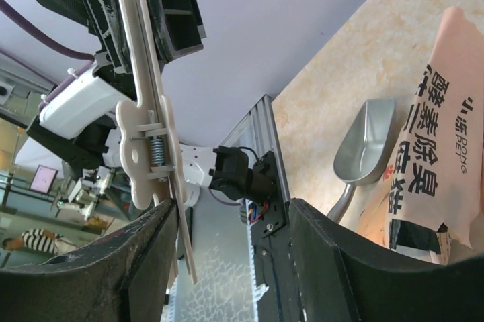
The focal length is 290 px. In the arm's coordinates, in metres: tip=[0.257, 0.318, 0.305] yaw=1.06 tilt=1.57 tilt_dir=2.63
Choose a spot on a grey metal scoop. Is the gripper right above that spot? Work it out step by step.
Grey metal scoop: at (363, 154)
Where the gripper would land: (468, 298)
Error right in the image: about -0.045 m
Error up in the image: about 0.218 m
Image right, in the arm's axes = (cos(yaw), sin(yaw)) = (cos(1.06), sin(1.06)) = (0.489, 0.872)
Image up, in the arm's axes = (-sin(yaw), cos(yaw)) = (-0.872, 0.489)
Move = error right * image right + error up * image up = -0.045 * (0.489, 0.872) + 0.218 * (-0.872, 0.489) = (-0.212, 0.067) m
Target = tip + move = (0.257, 0.318) + (-0.212, 0.067) = (0.045, 0.385) m
Distance to move = sqrt((-0.212)^2 + 0.067^2) = 0.222 m
Lined up (within 0.02 m)? 0.222 >= 0.02, so no
